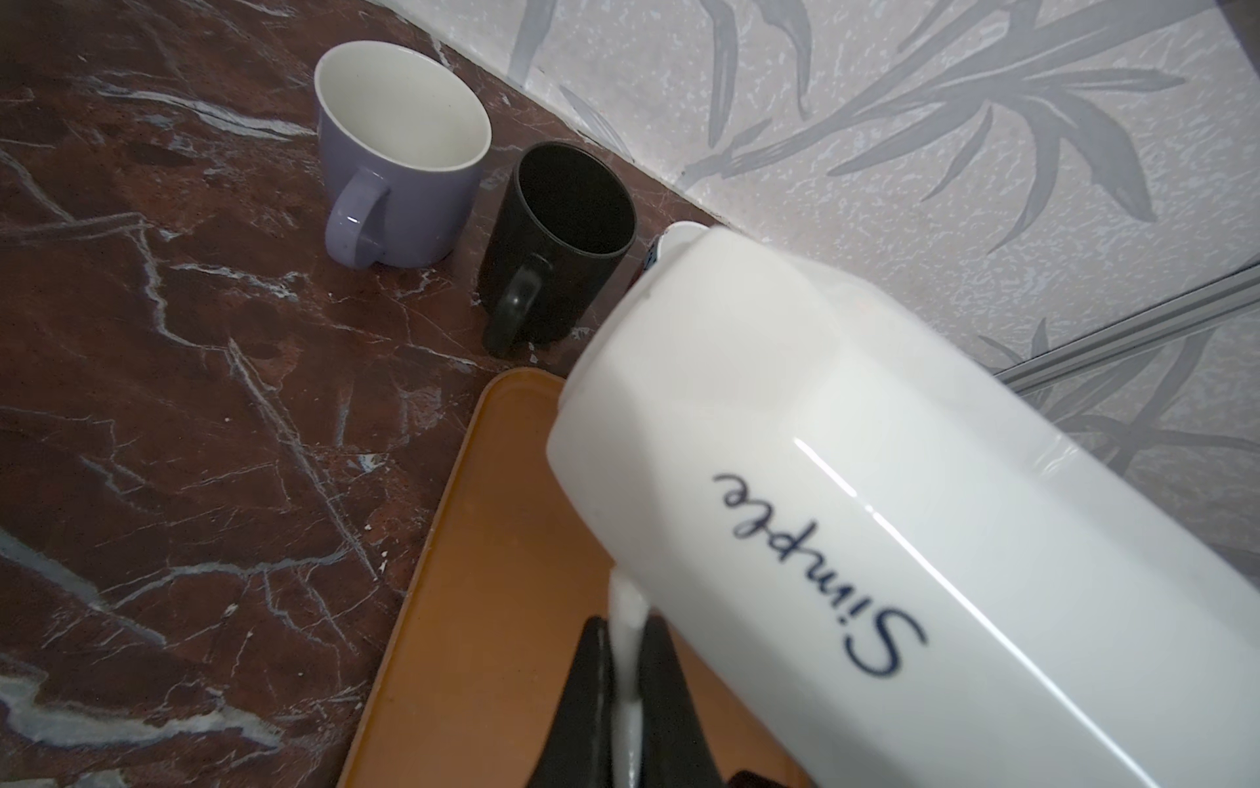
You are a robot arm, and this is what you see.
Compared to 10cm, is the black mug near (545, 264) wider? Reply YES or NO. NO
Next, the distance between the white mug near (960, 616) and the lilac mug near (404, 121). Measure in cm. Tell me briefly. Close to 34.7cm.
